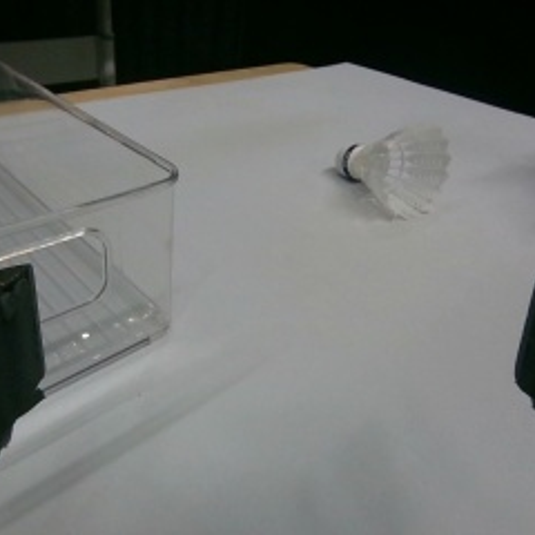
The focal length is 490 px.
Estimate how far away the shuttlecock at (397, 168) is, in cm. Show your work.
Physical span ≈ 6.1 cm
Opposite edges: (386, 136), (413, 216)
Apparent span = √((413 - 386)² + (216 - 136)²) = 84 px
Distance from the camera = focal length · physical span / apparent span = 490 · 6.1 / 84 = 35.6 cm
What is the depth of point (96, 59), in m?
1.616
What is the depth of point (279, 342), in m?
0.223
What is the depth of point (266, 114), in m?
0.479
